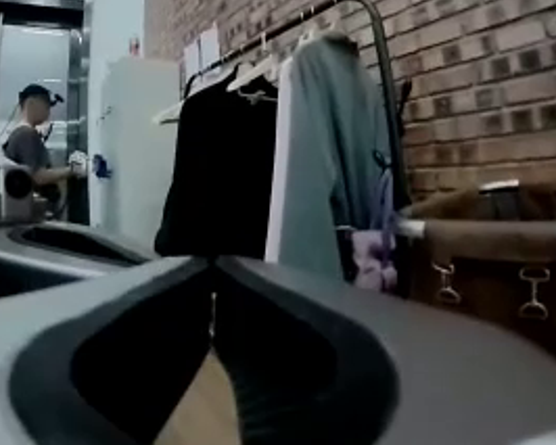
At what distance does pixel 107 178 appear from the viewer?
6.375 ft

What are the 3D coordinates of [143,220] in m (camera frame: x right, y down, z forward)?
(-0.831, 0.021, 1.915)

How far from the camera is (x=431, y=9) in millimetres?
677

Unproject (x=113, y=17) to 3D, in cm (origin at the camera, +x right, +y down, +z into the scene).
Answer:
(-149.3, -180.4, 220.3)

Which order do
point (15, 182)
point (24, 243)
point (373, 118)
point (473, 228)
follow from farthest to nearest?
point (373, 118), point (473, 228), point (15, 182), point (24, 243)

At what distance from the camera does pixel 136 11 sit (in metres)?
2.307

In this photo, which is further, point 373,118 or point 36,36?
point 36,36

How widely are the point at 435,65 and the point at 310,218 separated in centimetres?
55.1

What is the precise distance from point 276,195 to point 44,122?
1.910 metres

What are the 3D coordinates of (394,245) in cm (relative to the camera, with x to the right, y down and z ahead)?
(23.5, 5.3, 67.6)

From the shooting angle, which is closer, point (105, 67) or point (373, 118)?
point (373, 118)

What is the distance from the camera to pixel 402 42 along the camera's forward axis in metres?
0.769

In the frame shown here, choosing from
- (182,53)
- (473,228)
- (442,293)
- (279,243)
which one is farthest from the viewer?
(182,53)

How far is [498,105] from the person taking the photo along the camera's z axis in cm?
64.6

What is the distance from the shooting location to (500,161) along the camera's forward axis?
0.679 metres

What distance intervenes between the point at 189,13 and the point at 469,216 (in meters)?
1.915

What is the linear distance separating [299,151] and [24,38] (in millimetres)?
3001

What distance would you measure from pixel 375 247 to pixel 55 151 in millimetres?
2767

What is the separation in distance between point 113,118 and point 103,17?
129.2cm

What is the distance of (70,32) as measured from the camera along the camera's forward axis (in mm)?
2119

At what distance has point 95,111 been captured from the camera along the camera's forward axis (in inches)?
91.78

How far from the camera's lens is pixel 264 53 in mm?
905

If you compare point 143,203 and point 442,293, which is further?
point 143,203
